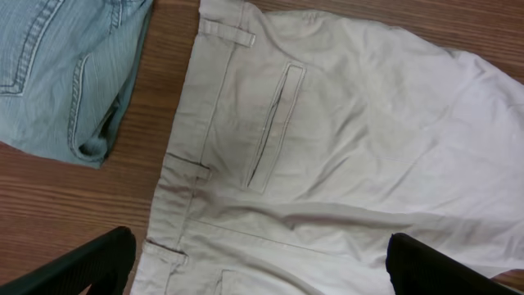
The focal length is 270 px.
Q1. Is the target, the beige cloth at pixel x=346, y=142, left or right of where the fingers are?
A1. Right.

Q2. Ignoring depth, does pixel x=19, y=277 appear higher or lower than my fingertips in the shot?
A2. Lower.

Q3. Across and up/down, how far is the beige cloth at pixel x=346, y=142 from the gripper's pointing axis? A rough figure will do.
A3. Right by 9 centimetres, then down by 5 centimetres.

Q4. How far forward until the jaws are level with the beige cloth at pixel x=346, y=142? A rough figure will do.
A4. 20 centimetres.

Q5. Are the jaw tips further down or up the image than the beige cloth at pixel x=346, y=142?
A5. Down.

